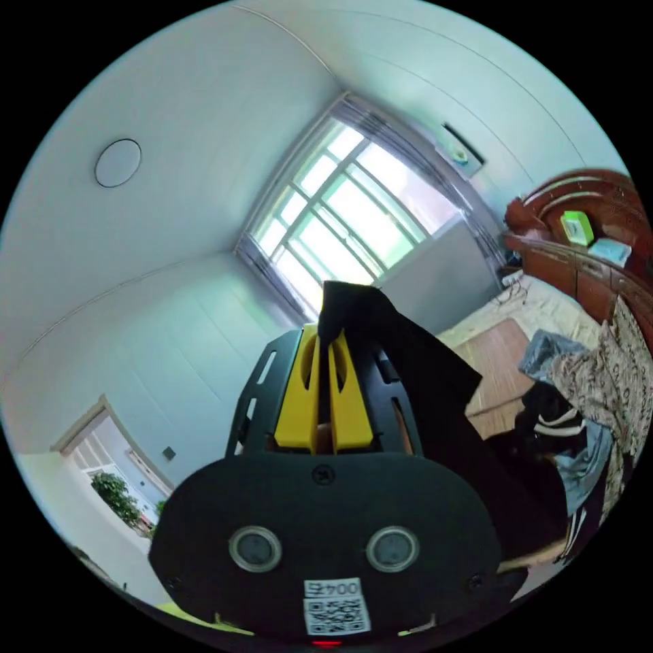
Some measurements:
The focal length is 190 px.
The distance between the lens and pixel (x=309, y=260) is 281 centimeters.
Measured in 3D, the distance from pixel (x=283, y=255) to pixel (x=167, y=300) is 192 centimeters.
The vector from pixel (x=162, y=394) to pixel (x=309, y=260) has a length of 268 centimeters.
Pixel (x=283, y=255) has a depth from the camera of 296 centimeters.
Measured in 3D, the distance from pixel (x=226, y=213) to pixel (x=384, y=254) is 227 centimeters.
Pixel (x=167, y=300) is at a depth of 206 centimeters.
